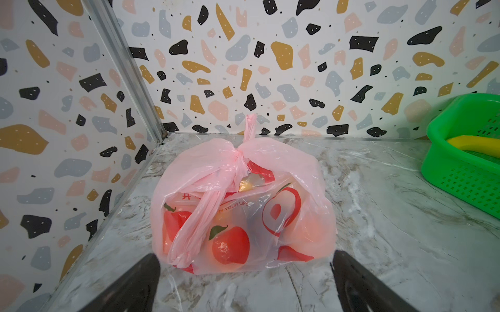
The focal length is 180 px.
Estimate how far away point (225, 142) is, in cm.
27.1
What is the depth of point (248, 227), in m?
0.262
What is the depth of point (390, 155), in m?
0.412
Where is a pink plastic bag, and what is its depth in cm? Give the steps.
Pixel: (297, 167)
Edges: (150, 210), (323, 180)
Size in pixels = √((323 - 150)² + (210 - 180)²) = 176 px
True size ≈ 22.7 cm
Depth = focal length · true size / size in pixels = 180 · 22.7 / 176 = 23.2 cm
